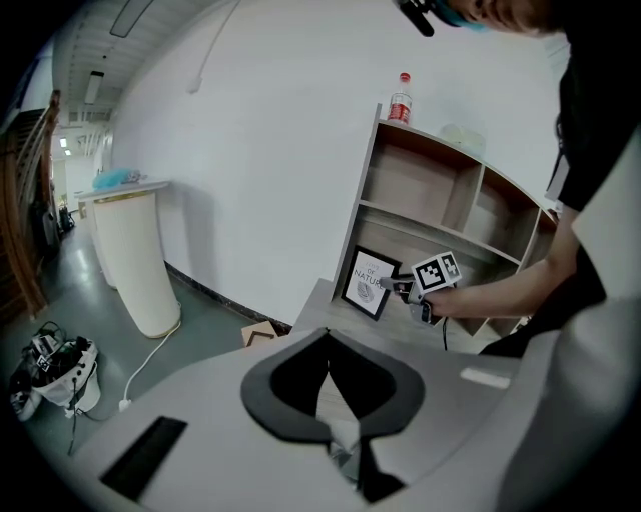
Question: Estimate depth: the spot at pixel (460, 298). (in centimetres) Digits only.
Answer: 25.0

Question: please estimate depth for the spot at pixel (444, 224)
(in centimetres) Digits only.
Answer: 43.2

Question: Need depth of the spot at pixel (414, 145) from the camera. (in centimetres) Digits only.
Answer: 34.4

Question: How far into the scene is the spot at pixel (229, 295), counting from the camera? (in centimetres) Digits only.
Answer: 83.2

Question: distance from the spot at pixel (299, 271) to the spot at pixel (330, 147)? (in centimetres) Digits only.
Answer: 49.5

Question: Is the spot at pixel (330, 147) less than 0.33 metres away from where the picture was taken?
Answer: no

